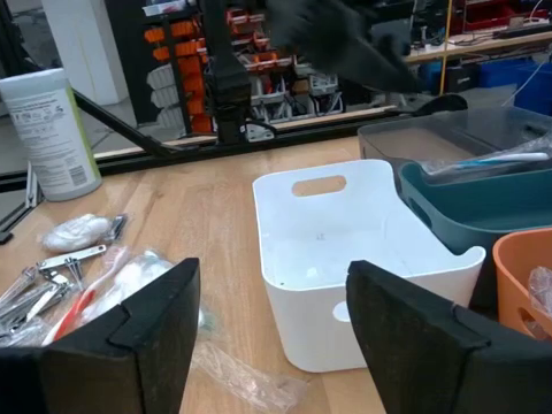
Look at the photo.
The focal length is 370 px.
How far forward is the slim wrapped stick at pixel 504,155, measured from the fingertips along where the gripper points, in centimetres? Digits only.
27.9
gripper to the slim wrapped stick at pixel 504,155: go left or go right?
right
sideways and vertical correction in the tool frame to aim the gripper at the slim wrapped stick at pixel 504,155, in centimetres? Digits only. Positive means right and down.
[26.6, 2.6]
